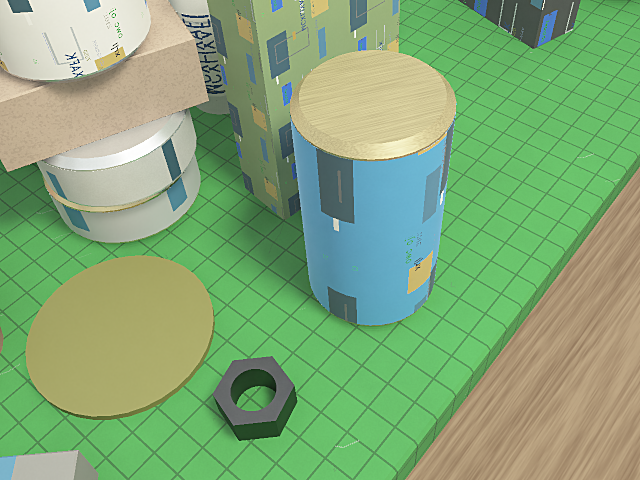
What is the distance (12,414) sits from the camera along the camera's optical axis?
31.9 centimetres

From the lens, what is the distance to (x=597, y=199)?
0.384 metres

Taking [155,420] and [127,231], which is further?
[127,231]

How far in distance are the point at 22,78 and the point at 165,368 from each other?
0.148 metres

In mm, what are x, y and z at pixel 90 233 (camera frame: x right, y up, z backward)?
(-128, 4, -374)

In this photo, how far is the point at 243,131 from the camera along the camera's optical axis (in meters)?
0.360

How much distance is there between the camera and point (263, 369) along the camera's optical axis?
1.008ft

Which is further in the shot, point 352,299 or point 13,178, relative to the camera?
point 13,178

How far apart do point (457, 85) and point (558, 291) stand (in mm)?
830

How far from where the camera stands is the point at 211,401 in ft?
1.040

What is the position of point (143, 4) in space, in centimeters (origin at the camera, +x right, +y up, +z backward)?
(-8.1, 10.8, -30.9)

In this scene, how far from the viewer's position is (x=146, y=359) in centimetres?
32.9

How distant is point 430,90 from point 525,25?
250 millimetres

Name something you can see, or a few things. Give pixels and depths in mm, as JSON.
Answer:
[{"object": "can", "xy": [372, 181], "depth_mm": 255}, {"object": "nut", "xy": [246, 380], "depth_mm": 314}]

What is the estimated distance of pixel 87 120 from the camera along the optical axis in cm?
32.3

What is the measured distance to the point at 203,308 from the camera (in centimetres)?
34.6

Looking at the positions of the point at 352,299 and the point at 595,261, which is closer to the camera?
the point at 352,299

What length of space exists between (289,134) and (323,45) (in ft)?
0.157
